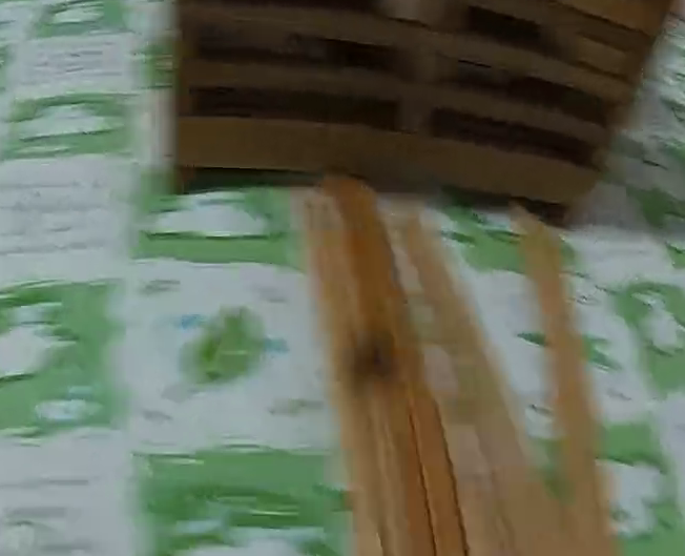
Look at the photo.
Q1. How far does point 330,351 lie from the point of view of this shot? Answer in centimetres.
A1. 14.7 cm

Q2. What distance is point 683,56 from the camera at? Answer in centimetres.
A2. 40.6 cm

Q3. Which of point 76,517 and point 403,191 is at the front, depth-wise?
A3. point 76,517

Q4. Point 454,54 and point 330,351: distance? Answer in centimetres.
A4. 8.6 cm

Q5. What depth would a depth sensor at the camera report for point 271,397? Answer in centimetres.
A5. 13.5 cm

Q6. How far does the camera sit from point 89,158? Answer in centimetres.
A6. 17.7 cm

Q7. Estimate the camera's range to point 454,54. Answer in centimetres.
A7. 16.5 cm

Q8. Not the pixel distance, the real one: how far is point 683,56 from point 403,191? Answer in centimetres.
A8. 34.6 cm

